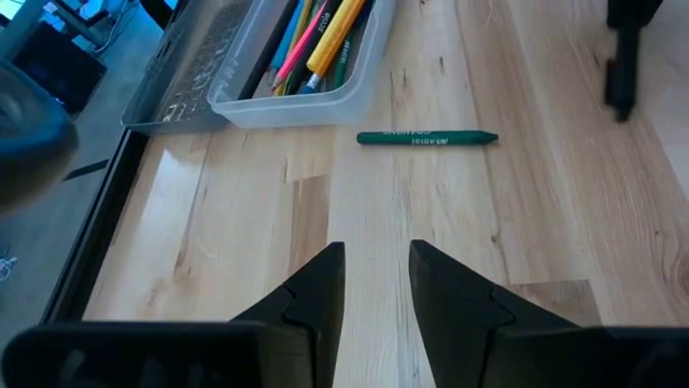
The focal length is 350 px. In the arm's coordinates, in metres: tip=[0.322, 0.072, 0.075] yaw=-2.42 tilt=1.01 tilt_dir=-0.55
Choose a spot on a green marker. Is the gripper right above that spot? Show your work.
Green marker: pixel (436, 138)
Spot straight below the gripper: (438, 320)
Gap right in the image ≈ 0.017 m
Gap up in the image ≈ 0.102 m
Image right, in the arm's axes = (cos(yaw), sin(yaw)) = (cos(-2.42), sin(-2.42)) = (-0.751, -0.661)
Image up, in the arm's axes = (-sin(yaw), cos(yaw)) = (0.661, -0.751)
Move = gap right * image right + gap up * image up = 0.017 * (-0.751, -0.661) + 0.102 * (0.661, -0.751) = (0.055, -0.088) m
Target = tip + move = (0.322, 0.072) + (0.055, -0.088) = (0.377, -0.016) m
Distance to move = sqrt(0.055^2 + (-0.088)^2) = 0.104 m
Lined up (within 0.02 m)? 0.104 >= 0.02, so no
